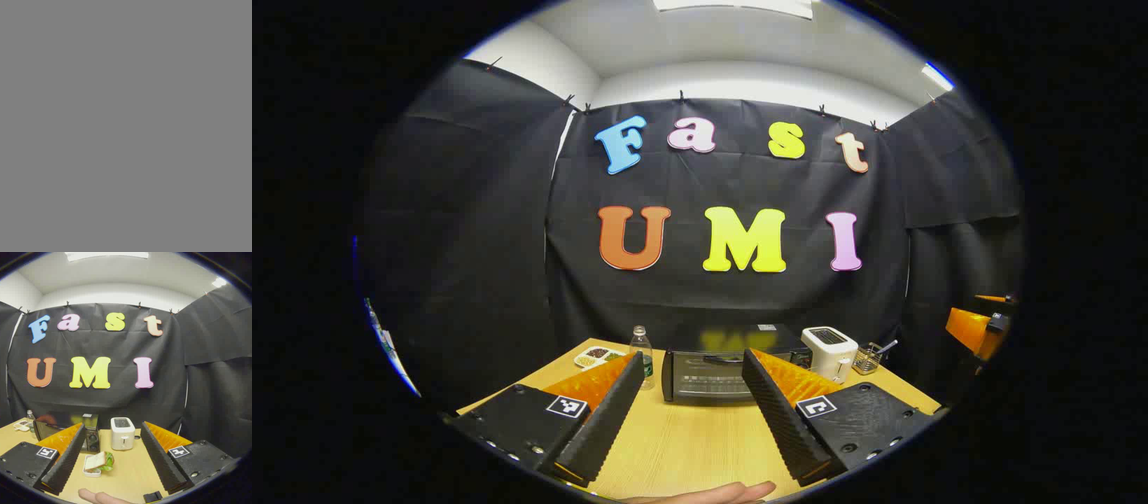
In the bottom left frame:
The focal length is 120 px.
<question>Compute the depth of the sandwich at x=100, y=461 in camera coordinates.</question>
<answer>305 mm</answer>
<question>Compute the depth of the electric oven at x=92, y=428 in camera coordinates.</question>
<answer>445 mm</answer>
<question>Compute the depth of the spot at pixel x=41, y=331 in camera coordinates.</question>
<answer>824 mm</answer>
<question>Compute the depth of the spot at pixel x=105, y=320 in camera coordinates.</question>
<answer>981 mm</answer>
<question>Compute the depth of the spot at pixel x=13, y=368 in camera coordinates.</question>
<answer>735 mm</answer>
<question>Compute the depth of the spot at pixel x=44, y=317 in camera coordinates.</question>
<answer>812 mm</answer>
